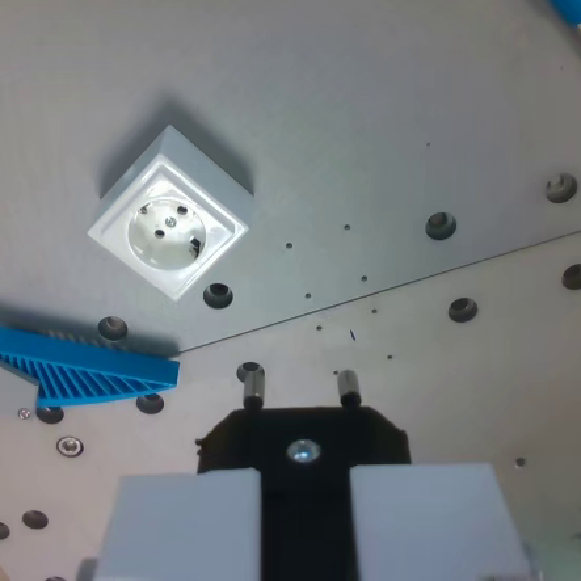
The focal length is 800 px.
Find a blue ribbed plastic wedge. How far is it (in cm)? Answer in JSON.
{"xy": [78, 374], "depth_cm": 47.8}
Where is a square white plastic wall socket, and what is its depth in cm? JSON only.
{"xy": [176, 210], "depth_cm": 42.2}
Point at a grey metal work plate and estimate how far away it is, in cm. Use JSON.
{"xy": [378, 89], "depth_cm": 42.7}
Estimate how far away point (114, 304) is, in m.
0.490
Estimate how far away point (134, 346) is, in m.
0.506
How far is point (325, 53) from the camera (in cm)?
41.6
